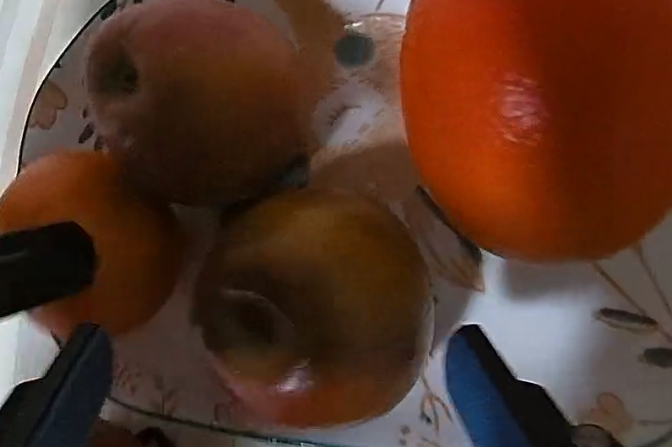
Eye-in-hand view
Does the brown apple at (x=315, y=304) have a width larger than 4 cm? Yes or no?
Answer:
Yes.
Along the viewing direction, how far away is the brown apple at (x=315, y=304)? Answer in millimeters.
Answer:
It's 111 mm away.
